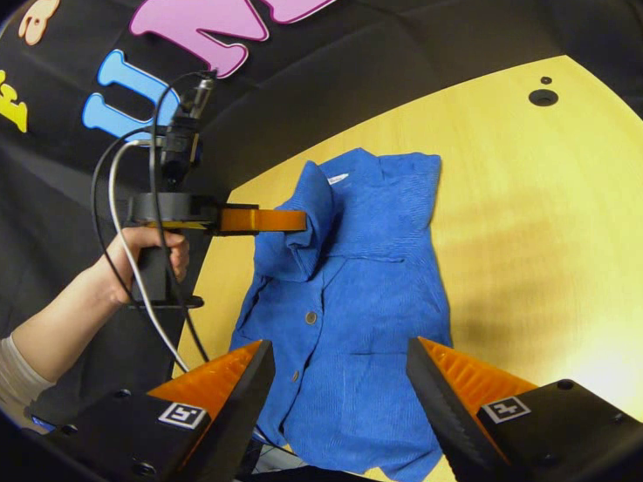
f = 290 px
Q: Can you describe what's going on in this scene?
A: A blue garment with buttons lies on a light yellow wood-look table, partly folded over near the collar. A hand at the left holds a black gripper device with orange fingers and cables against the garment, while another pair of orange and black gripper fingers frames the bottom of the view. Behind the table is a black backdrop with large colorful letters on it.
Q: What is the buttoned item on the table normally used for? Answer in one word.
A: Wearing
Q: Check whether the spot at (220, 109) lies at a greater depth than the blue jacket located at (352, 317). Yes or no?
A: yes
